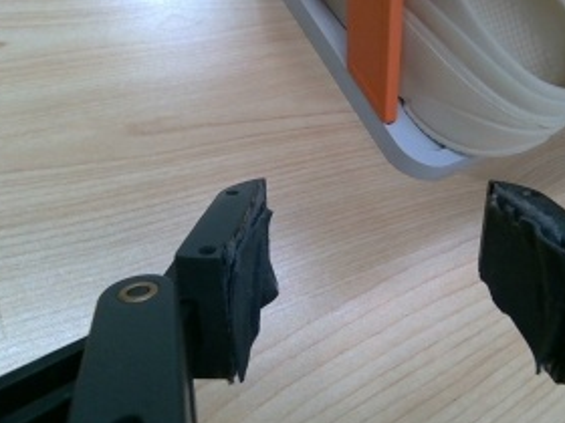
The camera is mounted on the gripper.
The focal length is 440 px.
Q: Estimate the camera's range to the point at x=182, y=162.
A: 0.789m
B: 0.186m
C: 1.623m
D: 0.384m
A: B: 0.186m
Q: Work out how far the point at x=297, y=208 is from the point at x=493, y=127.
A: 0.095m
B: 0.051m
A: A: 0.095m
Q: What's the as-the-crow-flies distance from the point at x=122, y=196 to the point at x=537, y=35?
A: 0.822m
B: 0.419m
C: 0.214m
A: C: 0.214m
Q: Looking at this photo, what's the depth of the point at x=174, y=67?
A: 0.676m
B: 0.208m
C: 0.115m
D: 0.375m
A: B: 0.208m
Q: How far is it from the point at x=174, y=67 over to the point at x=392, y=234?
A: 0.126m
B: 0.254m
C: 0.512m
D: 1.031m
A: A: 0.126m
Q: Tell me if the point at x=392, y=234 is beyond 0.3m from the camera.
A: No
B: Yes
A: A: No
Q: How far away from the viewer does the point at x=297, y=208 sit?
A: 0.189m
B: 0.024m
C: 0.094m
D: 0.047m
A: A: 0.189m
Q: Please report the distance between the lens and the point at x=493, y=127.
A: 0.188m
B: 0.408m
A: A: 0.188m
